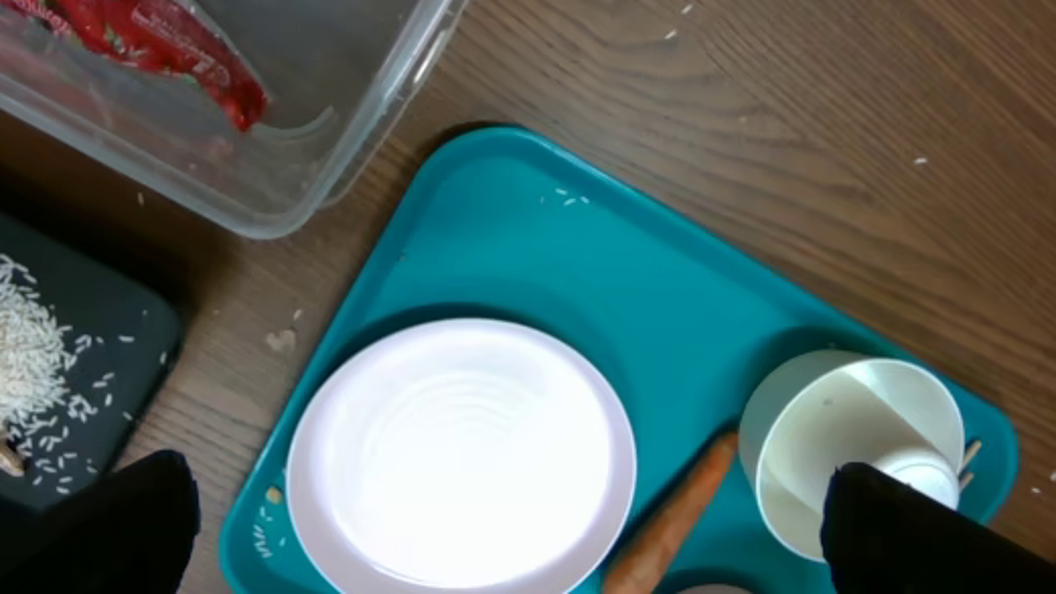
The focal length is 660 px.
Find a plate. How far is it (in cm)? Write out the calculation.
Pixel: (463, 465)
Edge pixels: (288, 468), (635, 468)
Size in pixels = 635 - 288 = 347 px
Real size ≈ 18.6 cm
Distance = focal length * real size / size in pixels = 660 * 18.6 / 347 = 35.4 cm
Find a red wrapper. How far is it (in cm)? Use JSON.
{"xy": [138, 29], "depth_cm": 27.0}
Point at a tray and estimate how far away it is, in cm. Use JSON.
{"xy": [525, 242], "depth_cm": 34.8}
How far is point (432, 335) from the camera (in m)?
0.340
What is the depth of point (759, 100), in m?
0.350
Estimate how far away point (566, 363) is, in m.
0.351
